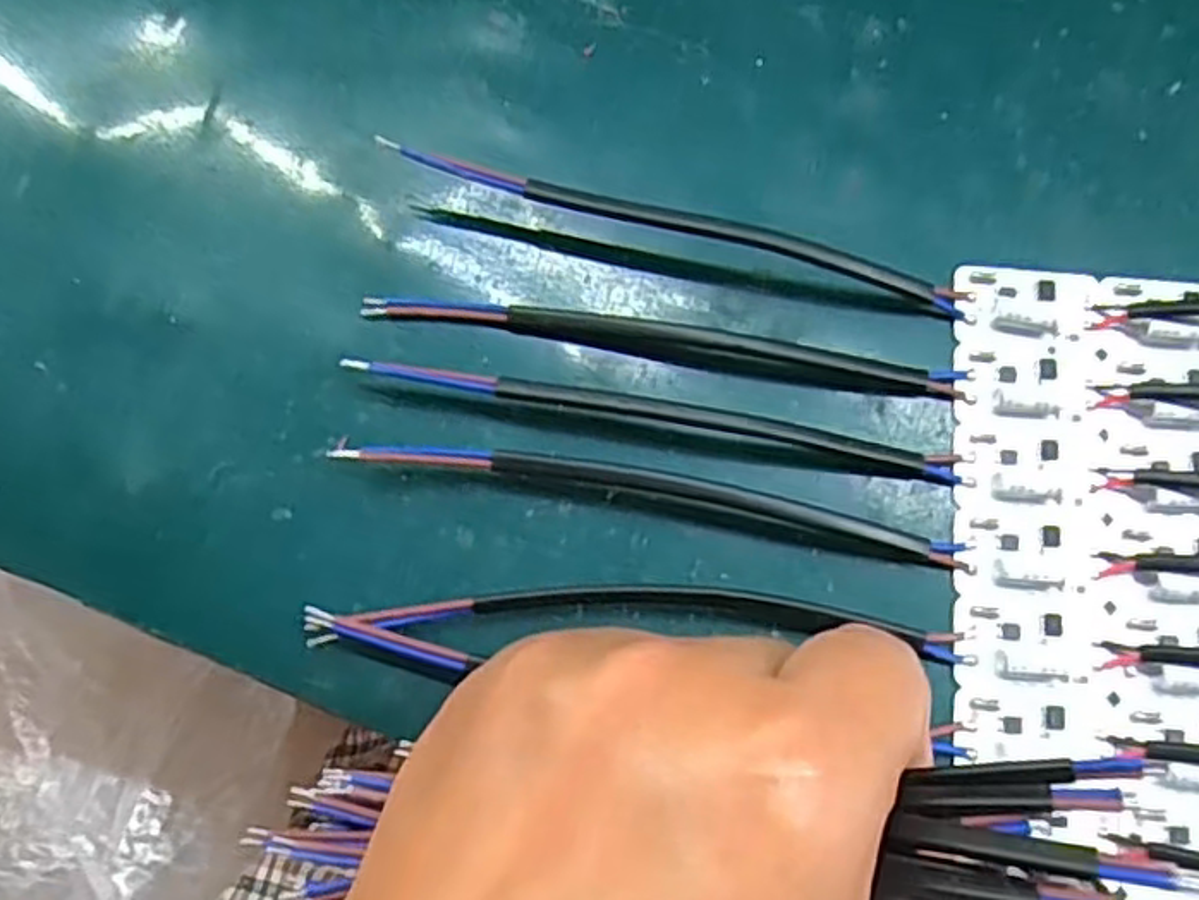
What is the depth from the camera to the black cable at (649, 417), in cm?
22.0
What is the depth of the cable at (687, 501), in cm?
21.6
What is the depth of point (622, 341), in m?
0.222
